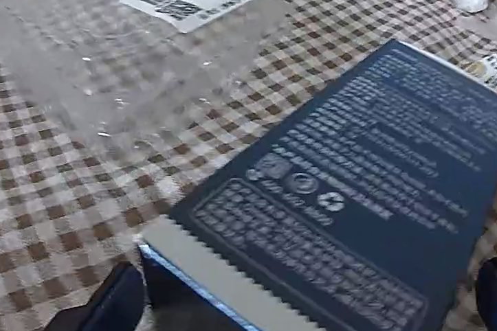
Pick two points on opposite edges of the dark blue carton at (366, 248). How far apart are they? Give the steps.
Real size ≈ 5.6 cm
Edges: (219, 167), (454, 296)
Size in the image = sqrt((454 - 219)^2 + (296 - 167)^2) = 268 px
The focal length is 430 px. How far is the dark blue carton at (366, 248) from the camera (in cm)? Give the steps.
Depth = focal length * real size / size in the image = 430 * 5.6 / 268 = 9.0 cm
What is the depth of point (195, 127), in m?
0.185
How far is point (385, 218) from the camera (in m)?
0.089
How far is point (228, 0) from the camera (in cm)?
15.9
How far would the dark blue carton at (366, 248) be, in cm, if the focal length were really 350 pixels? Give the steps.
Depth = focal length * real size / size in the image = 350 * 5.6 / 268 = 7.3 cm
